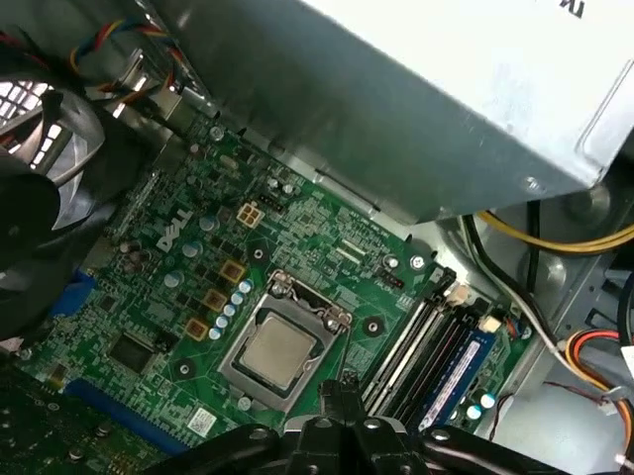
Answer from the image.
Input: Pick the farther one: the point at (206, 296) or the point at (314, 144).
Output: The point at (206, 296)
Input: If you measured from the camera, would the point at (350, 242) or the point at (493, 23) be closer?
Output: The point at (493, 23)
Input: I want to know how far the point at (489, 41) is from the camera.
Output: 78 mm
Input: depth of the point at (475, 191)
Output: 117 mm
